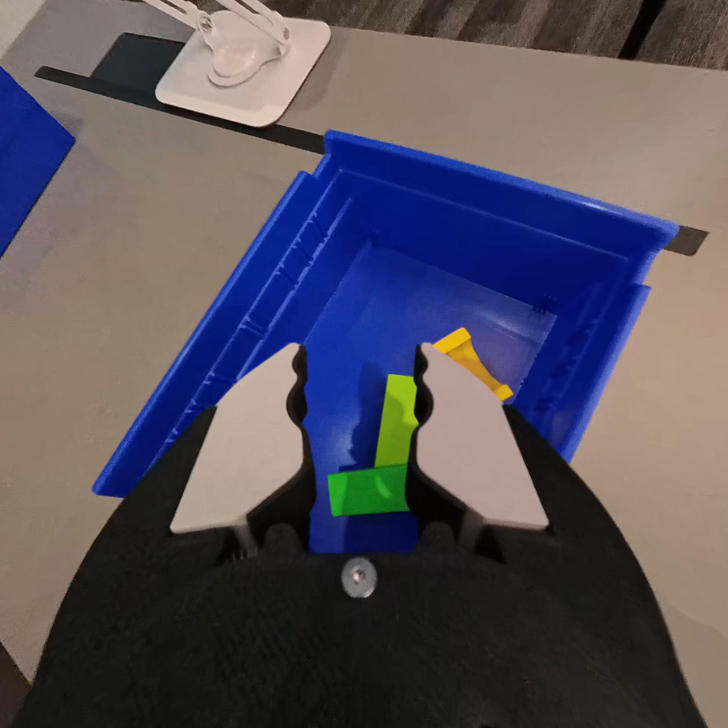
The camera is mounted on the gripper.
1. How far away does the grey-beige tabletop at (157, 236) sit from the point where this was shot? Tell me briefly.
Maybe 369 mm.
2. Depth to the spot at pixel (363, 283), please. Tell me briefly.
Maybe 290 mm.
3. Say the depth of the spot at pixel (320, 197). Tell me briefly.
About 228 mm.
